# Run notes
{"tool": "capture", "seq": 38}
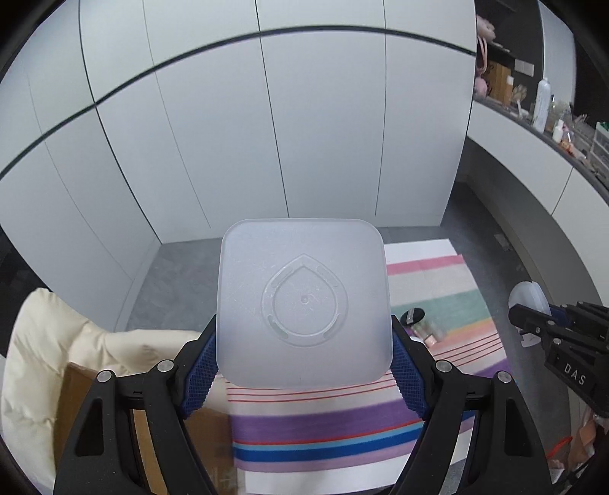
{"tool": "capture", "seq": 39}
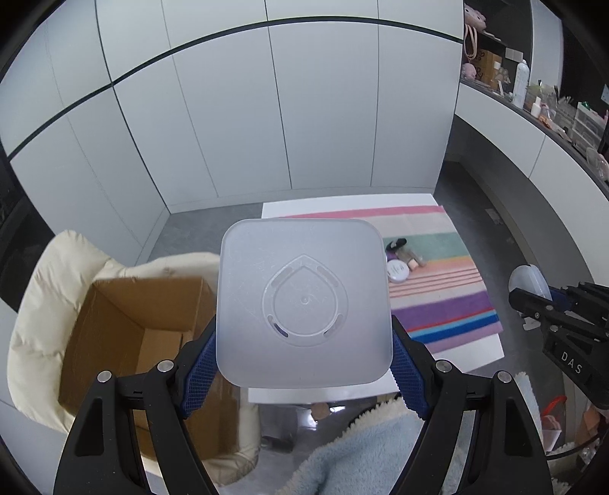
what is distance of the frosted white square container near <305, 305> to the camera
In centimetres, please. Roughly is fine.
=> Around 10 cm.
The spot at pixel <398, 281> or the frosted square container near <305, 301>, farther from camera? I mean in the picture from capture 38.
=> The spot at pixel <398, 281> is farther.
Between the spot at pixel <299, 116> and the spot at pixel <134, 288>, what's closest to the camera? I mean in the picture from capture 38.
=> Pretty sure it's the spot at pixel <299, 116>.
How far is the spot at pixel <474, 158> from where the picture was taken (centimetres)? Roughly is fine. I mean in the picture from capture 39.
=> Depth: 144 cm.
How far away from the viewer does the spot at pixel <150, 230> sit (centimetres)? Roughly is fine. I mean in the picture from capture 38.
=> Its depth is about 128 cm.
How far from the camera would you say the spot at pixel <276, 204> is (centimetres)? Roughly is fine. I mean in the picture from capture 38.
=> That's 119 cm.
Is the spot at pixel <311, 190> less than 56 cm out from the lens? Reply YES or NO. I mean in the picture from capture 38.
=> NO
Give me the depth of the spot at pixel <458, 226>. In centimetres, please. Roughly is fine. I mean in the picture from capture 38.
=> 126 cm.
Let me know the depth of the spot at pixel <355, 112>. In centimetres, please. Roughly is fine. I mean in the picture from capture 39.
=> It's about 97 cm away.
